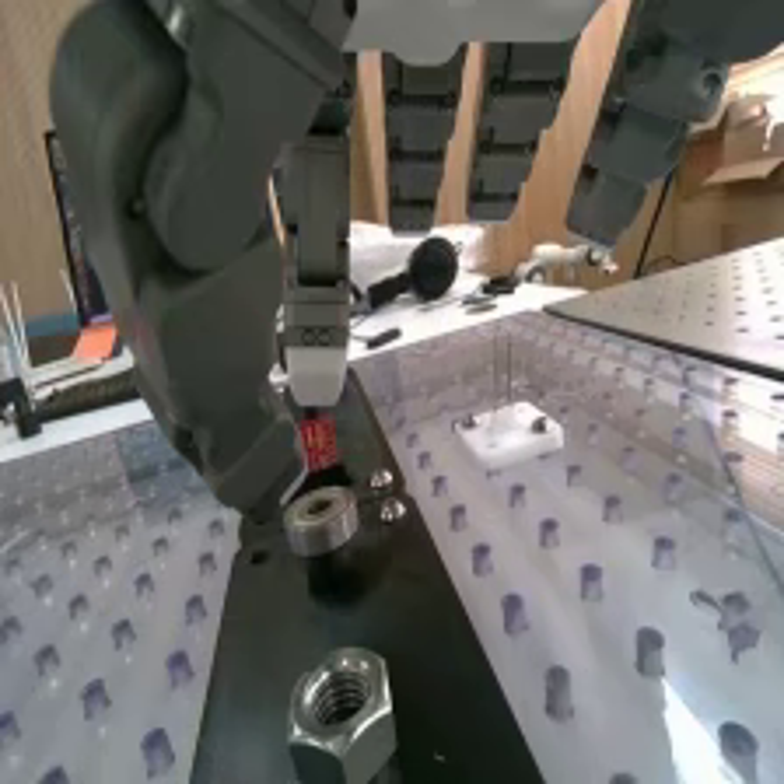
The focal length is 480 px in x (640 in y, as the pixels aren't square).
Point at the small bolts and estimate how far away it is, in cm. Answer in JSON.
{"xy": [393, 509], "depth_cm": 17.7}
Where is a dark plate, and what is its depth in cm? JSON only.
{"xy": [449, 708], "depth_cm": 10.3}
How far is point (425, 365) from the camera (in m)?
0.368
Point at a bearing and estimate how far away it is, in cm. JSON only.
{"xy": [323, 519], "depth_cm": 14.7}
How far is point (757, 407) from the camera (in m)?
0.203
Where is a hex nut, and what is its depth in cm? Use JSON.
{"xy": [358, 757], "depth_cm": 8.1}
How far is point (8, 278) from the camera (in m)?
2.346
